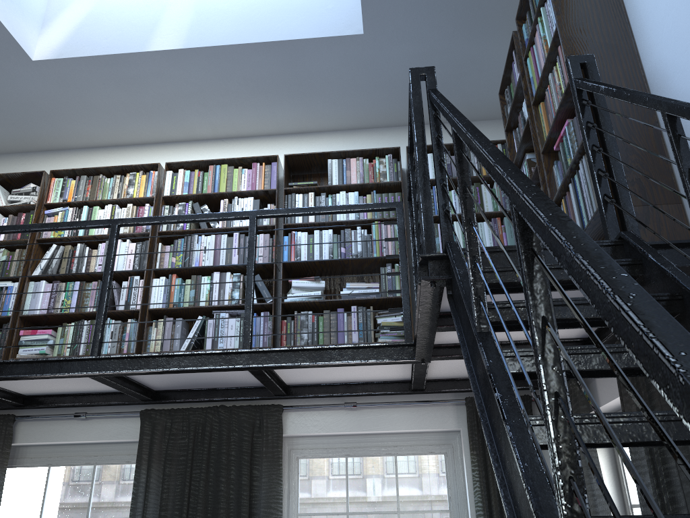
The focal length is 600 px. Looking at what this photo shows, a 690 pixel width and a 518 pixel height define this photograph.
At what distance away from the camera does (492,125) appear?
4.70m

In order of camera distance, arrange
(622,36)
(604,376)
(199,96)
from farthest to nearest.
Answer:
(199,96)
(622,36)
(604,376)

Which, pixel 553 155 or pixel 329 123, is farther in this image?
pixel 329 123

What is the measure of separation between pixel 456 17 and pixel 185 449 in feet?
10.5

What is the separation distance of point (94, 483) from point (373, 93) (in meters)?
3.30

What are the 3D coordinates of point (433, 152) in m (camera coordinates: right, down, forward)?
(0.33, -0.31, 2.23)

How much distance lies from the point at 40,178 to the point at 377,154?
260 centimetres

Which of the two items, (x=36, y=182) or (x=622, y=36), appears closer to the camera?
(x=622, y=36)

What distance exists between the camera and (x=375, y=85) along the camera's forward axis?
431cm

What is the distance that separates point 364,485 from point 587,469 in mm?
1402

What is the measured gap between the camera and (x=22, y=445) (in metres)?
4.07

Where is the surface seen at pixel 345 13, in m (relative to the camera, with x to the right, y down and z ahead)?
(0.00, -1.45, 3.93)

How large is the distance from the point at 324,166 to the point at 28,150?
2508 mm

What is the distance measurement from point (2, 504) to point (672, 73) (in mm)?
4553

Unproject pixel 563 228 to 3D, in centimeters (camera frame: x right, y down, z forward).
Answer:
(26, -1, 70)

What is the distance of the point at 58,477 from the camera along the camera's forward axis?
400 centimetres

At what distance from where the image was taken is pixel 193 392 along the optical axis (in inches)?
156

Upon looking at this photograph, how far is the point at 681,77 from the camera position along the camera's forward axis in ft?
6.84

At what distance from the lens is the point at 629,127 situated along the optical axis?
227 centimetres

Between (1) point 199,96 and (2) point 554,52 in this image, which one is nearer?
(2) point 554,52

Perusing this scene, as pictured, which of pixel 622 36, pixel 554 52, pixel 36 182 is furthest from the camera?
pixel 36 182

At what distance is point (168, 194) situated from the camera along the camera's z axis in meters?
4.37

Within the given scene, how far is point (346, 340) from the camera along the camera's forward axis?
3.80 m
